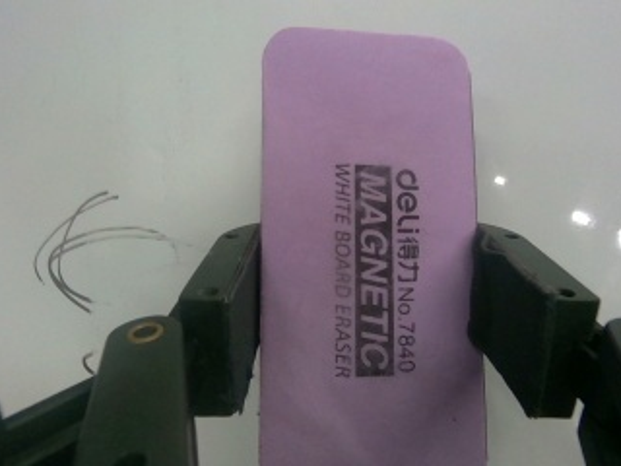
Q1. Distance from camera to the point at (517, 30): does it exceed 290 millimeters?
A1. no

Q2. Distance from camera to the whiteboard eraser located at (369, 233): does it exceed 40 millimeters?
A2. yes

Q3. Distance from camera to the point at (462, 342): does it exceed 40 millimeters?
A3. yes

